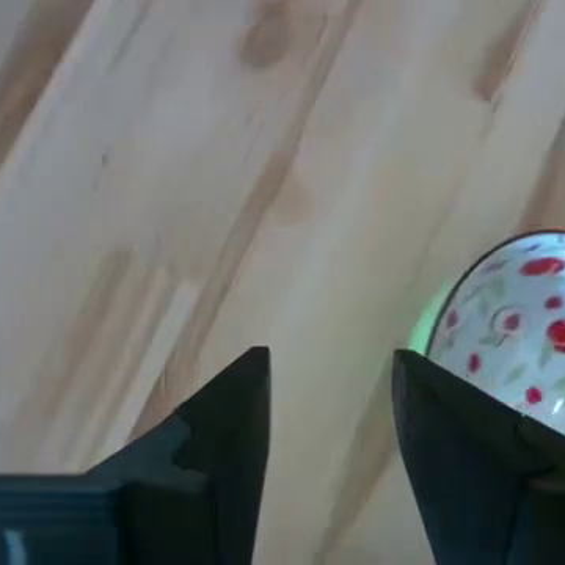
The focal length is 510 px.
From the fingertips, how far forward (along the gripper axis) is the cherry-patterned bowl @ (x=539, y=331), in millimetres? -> 126 mm
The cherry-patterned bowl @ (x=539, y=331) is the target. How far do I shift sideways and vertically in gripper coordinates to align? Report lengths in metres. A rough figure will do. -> 0.11 m right; 0.05 m down
